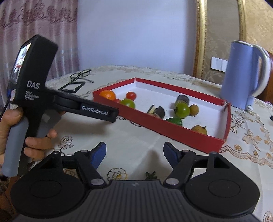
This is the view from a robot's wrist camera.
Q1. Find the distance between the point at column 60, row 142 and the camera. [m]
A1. 0.203 metres.

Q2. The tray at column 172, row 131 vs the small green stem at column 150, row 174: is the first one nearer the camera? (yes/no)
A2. No.

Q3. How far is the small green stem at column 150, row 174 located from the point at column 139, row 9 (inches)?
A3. 48.2 inches.

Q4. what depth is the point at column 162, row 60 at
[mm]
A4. 1011 millimetres.

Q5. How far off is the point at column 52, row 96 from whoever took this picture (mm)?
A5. 123 millimetres.

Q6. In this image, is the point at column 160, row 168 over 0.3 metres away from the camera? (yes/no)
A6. No.

